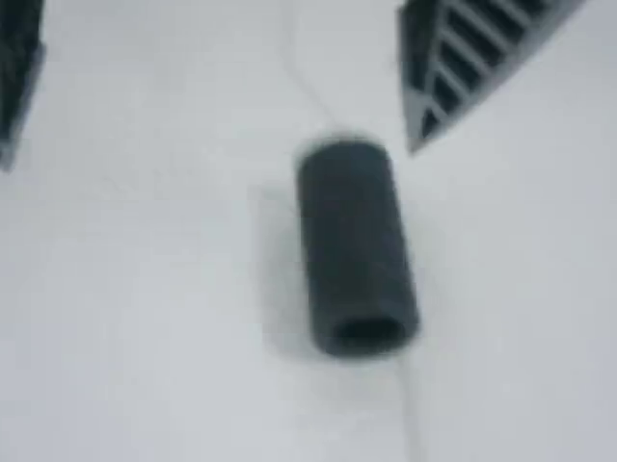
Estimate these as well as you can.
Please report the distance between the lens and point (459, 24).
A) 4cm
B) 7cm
B
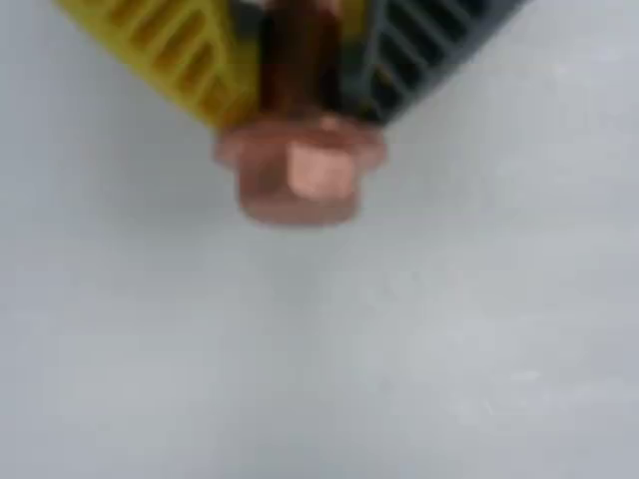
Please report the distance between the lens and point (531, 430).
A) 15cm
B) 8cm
A
